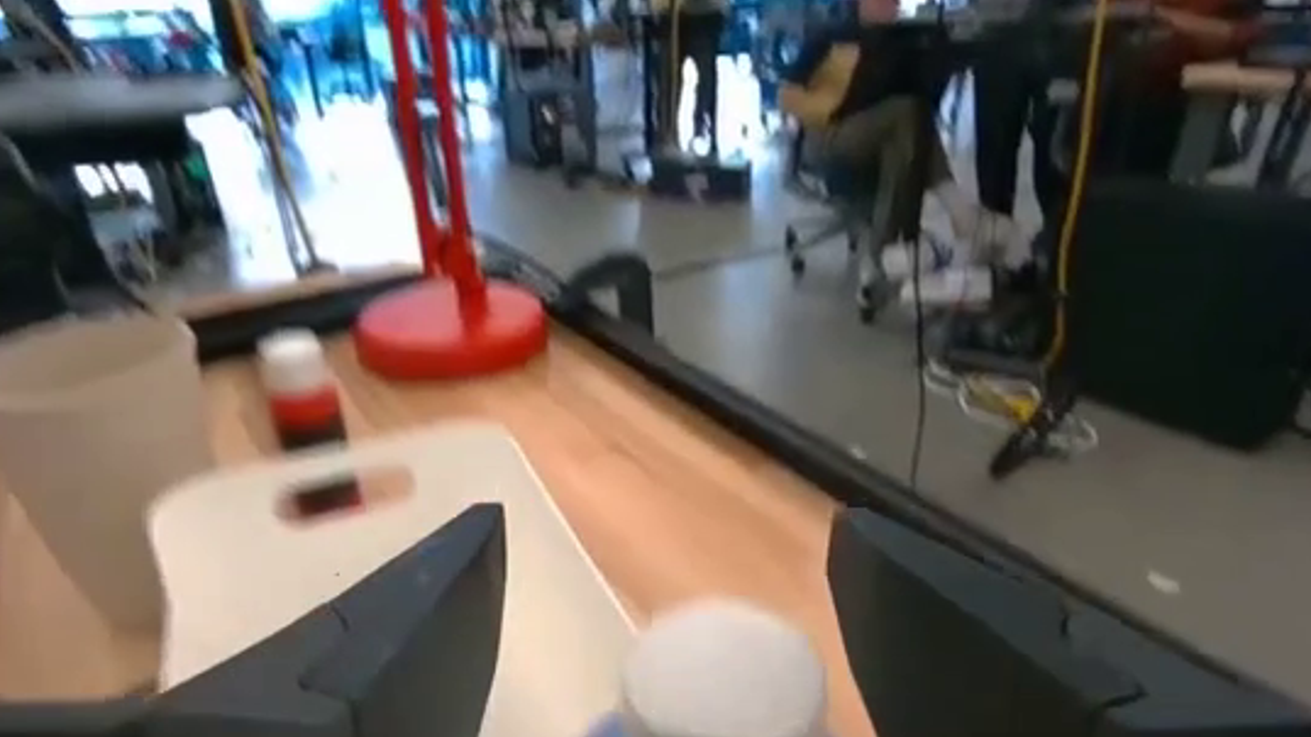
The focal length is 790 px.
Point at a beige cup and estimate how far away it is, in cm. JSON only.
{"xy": [79, 396], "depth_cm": 30.5}
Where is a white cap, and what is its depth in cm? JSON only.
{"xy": [296, 372], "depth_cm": 37.3}
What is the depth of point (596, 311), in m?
0.624
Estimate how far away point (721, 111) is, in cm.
460.9
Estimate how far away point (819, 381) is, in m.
2.445
